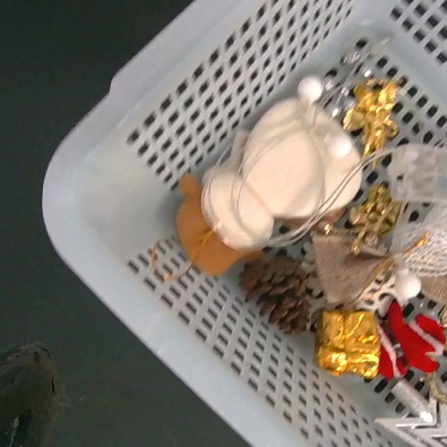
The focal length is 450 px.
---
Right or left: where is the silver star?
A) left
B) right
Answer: B
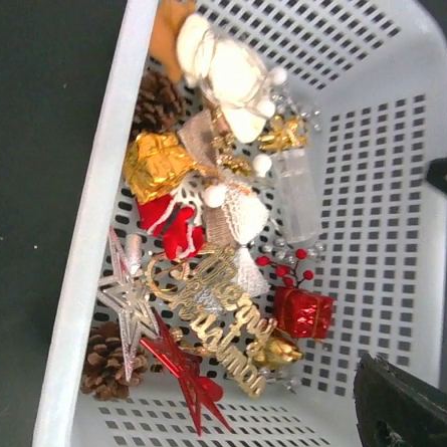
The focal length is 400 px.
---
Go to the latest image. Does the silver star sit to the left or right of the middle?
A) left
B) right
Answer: A
